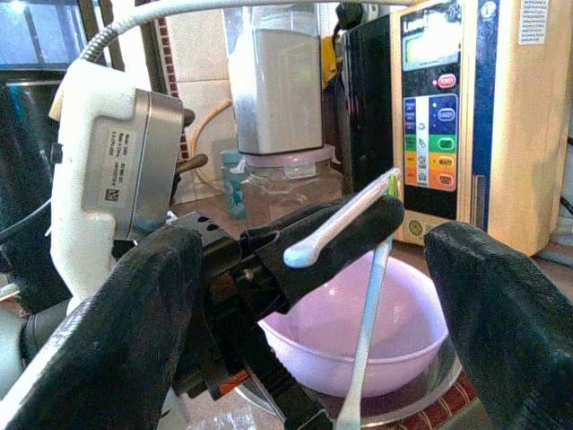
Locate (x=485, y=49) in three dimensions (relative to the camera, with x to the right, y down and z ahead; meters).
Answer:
(0.178, -0.148, 0.318)

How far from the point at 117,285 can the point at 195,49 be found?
33.58 inches

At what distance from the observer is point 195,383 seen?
0.127m

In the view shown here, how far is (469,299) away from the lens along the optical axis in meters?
0.078

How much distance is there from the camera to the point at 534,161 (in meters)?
0.348

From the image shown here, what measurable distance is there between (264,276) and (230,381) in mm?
40

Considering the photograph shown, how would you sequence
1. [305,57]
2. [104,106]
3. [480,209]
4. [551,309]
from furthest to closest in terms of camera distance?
[305,57] → [480,209] → [104,106] → [551,309]

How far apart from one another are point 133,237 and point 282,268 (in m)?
0.052

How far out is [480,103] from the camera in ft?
1.094

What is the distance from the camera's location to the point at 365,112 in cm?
46.5

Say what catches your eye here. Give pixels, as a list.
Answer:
- lilac bowl [359,333]

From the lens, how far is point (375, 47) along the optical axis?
42.6cm

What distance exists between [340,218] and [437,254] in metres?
0.042

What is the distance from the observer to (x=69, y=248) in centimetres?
11.0

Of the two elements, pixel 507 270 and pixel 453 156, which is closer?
pixel 507 270

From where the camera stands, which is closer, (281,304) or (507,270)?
(507,270)

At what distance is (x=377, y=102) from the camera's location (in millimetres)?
442

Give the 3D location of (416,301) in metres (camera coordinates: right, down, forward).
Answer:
(0.102, 0.068, 0.283)
